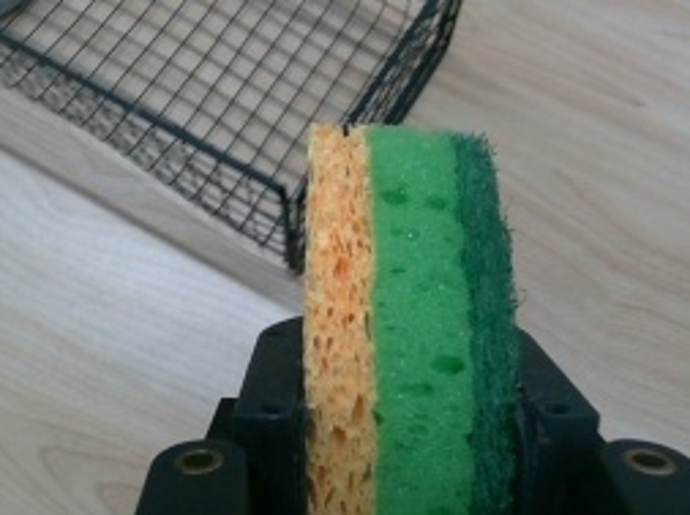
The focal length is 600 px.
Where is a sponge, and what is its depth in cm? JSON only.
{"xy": [410, 333], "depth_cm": 7.4}
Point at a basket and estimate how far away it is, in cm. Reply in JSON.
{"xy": [197, 80], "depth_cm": 28.7}
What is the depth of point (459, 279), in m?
0.08
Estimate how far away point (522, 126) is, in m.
0.29
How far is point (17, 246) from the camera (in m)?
0.26
